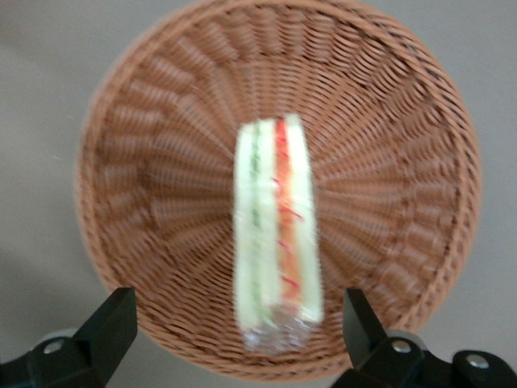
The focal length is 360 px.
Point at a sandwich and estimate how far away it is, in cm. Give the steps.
Pixel: (277, 230)
Edge pixels: (235, 236), (316, 229)
Apparent size = sqrt((316 - 235)^2 + (236 - 229)^2) = 81 px
True size ≈ 5.0 cm
Distance = focal length * true size / apparent size = 360 * 5.0 / 81 = 22.2 cm
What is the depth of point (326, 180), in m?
0.30
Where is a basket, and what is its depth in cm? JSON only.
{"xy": [156, 139], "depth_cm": 29.7}
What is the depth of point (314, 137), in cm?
29.1
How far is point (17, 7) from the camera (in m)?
0.30
